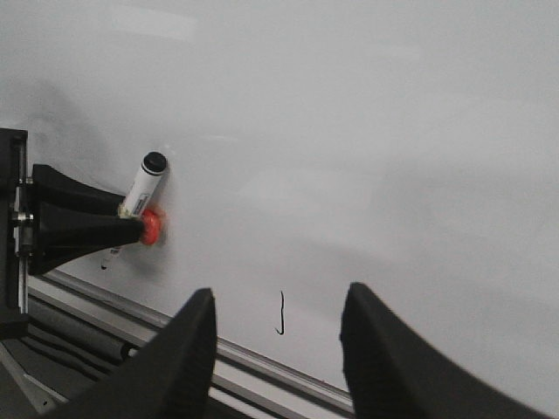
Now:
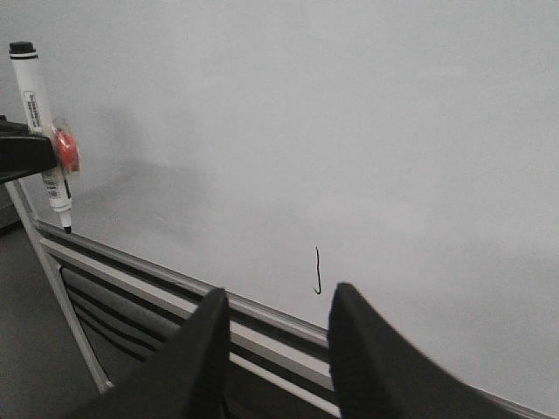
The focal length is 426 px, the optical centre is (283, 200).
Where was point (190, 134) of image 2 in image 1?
[119, 149]
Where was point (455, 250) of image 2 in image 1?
[449, 311]
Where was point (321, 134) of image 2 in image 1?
[297, 174]
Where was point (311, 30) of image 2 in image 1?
[290, 50]
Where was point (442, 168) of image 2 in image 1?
[446, 230]
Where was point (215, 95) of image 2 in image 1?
[153, 109]
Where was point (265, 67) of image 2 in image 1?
[224, 86]
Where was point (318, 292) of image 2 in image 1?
[280, 333]
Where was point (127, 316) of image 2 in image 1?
[44, 325]
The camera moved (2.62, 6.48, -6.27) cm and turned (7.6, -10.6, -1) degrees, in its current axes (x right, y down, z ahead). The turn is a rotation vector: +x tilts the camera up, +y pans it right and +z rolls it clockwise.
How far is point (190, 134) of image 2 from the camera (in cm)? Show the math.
In image 1: (119, 149)
Lens distortion: small
With the camera's turn undone = (119, 149) rotated by (-7.6, 10.6, 1) degrees = (206, 205)
Disparity in y = 205 - 134 = 71 px
Pixels from centre = 205 - 200 = 5 px
Depth = (focal length * move down - pixels from centre * move ahead) / disparity = (426 * 6.48 - 5 * (-6.27)) / 71 = (2760.48 - (-31.35)) / 71 = 2791.83 / 71 = 39.3 cm
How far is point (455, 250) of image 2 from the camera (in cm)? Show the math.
In image 1: (449, 311)
Lens distortion: small
With the camera's turn undone = (449, 311) rotated by (-7.6, 10.6, 1) degrees = (556, 393)
Disparity in y = 393 - 250 = 143 px
Pixels from centre = 393 - 200 = 193 px
Depth = (focal length * move down - pixels from centre * move ahead) / disparity = (426 * 6.48 - 193 * (-6.27)) / 143 = (2760.48 - (-1210.11)) / 143 = 3970.59 / 143 = 27.8 cm
